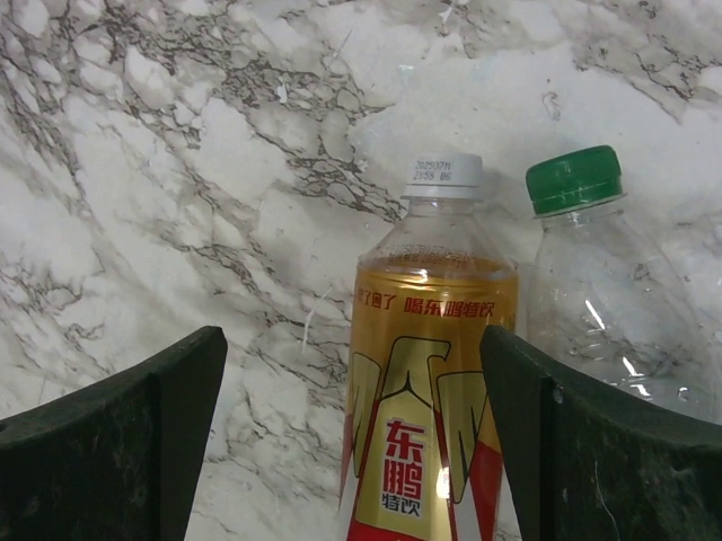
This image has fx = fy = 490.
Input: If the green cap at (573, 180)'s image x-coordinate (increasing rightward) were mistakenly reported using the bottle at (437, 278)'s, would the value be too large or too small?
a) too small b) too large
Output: a
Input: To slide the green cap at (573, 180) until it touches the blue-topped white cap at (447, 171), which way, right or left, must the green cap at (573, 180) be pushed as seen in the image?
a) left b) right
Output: a
